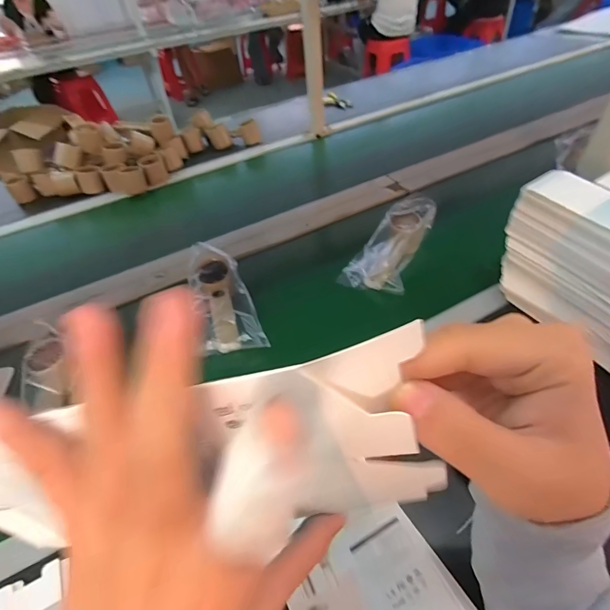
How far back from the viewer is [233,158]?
3.575 feet

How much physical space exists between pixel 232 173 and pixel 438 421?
3.630 feet

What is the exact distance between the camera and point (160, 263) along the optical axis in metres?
0.705

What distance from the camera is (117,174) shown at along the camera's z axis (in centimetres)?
88.9

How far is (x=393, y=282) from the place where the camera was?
1.923 feet

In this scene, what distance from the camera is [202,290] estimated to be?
56.9cm

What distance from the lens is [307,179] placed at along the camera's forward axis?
1157mm

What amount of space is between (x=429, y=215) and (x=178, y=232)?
2.435 ft

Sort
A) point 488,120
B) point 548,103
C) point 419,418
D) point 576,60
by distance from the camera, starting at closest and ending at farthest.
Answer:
point 419,418, point 576,60, point 548,103, point 488,120

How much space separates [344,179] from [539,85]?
561 millimetres

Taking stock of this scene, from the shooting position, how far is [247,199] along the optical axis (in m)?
1.152

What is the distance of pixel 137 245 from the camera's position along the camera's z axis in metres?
1.048

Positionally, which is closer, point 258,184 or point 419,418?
point 419,418

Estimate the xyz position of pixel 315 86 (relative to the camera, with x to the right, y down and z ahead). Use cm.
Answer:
(2.9, -57.9, 97.0)

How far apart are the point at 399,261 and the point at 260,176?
67.9 cm

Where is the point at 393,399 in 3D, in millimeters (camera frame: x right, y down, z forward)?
(30, 32, 126)

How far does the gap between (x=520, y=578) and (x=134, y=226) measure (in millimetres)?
1076

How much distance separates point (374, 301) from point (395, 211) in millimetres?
171

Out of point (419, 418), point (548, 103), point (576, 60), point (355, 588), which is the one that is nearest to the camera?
point (419, 418)

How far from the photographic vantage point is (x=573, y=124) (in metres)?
0.796

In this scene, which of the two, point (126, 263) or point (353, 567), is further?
point (126, 263)

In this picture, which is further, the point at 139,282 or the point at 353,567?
the point at 139,282

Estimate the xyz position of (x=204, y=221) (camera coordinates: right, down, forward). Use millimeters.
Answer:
(-306, -256, 1119)
